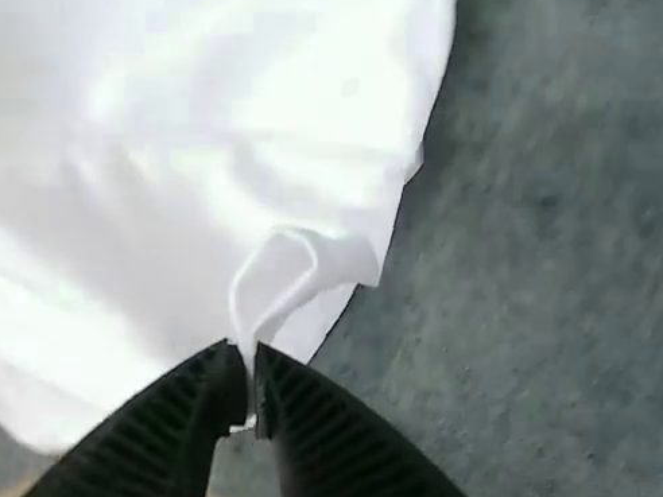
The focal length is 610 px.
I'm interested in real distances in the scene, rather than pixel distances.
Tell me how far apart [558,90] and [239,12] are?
118 mm

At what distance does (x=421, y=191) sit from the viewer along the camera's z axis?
0.771 feet

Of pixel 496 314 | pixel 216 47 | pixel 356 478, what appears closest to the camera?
pixel 356 478

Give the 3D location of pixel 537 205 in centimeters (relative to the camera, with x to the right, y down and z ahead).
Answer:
(7.8, -1.6, 24.2)

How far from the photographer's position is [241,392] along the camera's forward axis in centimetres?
12.6

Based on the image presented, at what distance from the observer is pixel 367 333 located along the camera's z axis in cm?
24.7

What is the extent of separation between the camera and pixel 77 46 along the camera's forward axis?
8.32 inches

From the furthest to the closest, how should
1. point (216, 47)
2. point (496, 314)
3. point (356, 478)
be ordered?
point (496, 314) > point (216, 47) > point (356, 478)

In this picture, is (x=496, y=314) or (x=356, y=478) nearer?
(x=356, y=478)

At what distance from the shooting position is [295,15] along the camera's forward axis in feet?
0.68

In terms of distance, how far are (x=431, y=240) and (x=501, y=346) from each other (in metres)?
0.06

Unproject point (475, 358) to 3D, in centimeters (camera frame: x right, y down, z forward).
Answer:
(5.9, 4.5, 25.5)

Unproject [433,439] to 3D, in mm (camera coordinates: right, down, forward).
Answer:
(43, 81, 262)

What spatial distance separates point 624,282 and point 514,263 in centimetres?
4.6

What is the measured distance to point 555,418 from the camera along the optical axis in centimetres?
26.6

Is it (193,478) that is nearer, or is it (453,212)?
(193,478)

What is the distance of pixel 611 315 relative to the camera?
10.13 inches

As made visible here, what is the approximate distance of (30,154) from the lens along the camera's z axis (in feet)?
0.70

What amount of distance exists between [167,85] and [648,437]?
247 millimetres

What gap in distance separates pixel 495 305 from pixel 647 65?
10.3 cm

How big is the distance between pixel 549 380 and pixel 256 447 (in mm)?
125

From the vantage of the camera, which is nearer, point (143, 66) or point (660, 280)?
point (143, 66)

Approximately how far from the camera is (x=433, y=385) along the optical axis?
0.26 metres
